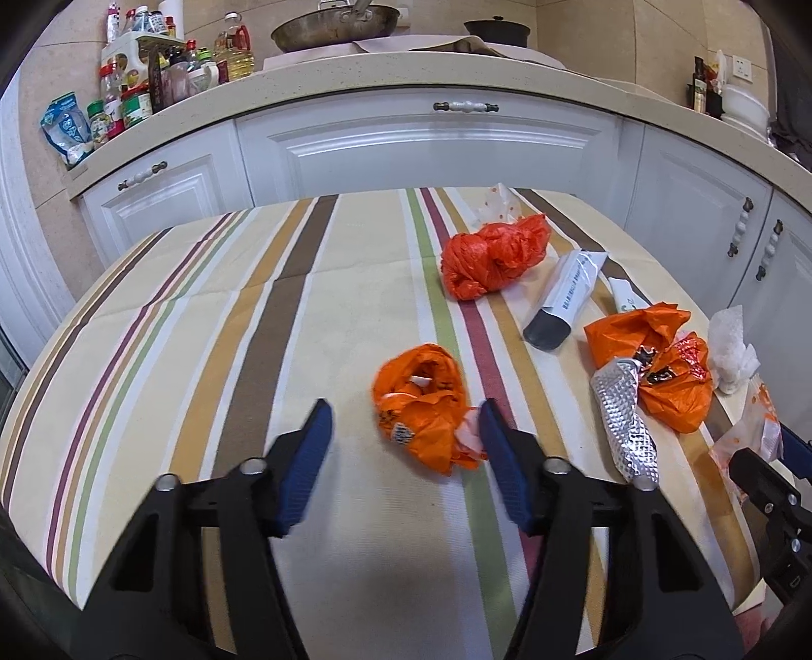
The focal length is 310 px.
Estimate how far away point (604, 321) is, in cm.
15.6
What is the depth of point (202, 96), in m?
0.316
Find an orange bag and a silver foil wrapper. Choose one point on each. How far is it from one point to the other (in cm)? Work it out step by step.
Orange bag: at (480, 262), depth ≈ 20.2 cm
Silver foil wrapper: at (615, 384), depth ≈ 13.8 cm
Offset across the image ≈ 9.6 cm
Depth offset = 20.2 − 13.8 = 6.4 cm
Distance = √(offset across the image² + depth offset²) = √(9.6² + 6.4²) = 11.5 cm
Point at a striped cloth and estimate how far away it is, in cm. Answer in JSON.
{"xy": [204, 347], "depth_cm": 20.0}
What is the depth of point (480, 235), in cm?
20.8
